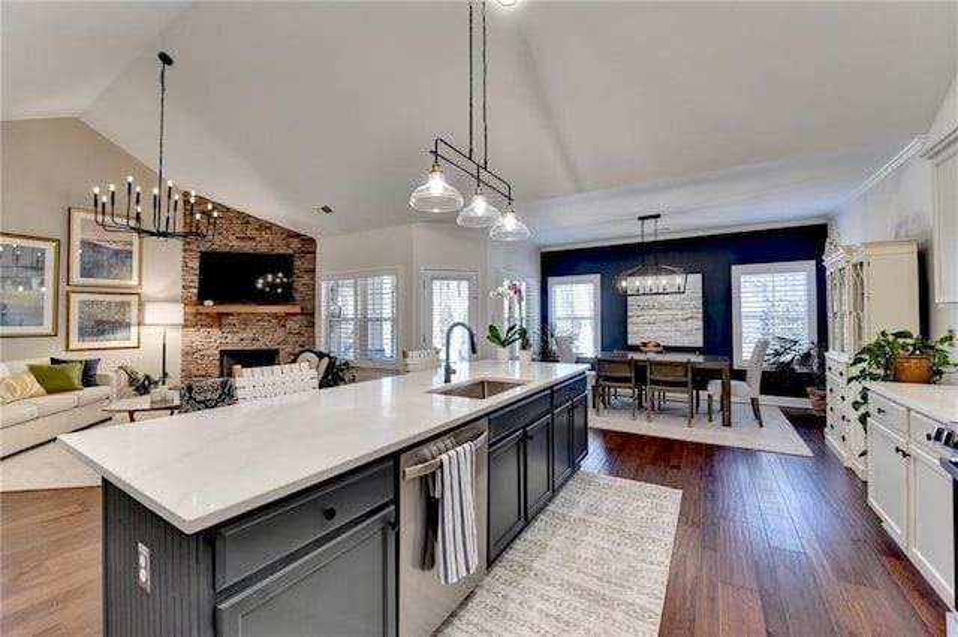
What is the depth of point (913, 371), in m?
2.682
